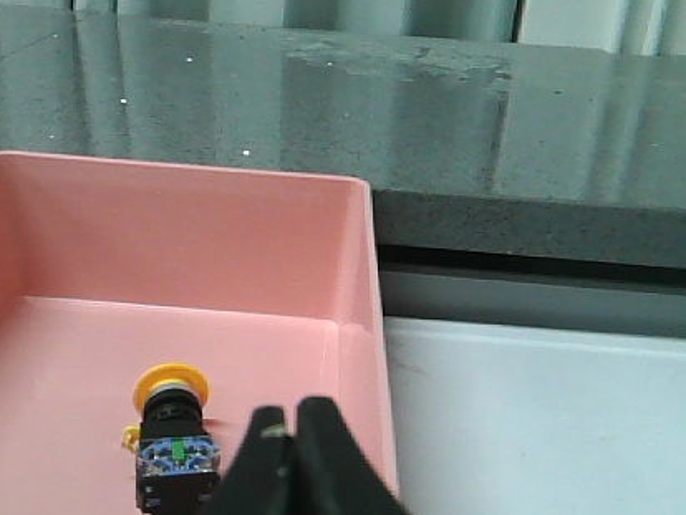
Of the point at <468, 12> and the button at <176, 446>, which has the smaller depth? the button at <176, 446>
Does the point at <390, 40> sit beyond the 240 centimeters mark from the camera? no
Where along the depth axis is the point at <618, 12>, counting from the camera? (in centimeters) 110.3 centimeters
How far is the button at <176, 446> away from the point at <439, 214>? (in centimeters) 24.3 centimeters
Farther one, the point at <534, 20> or the point at <439, 214>? the point at <534, 20>
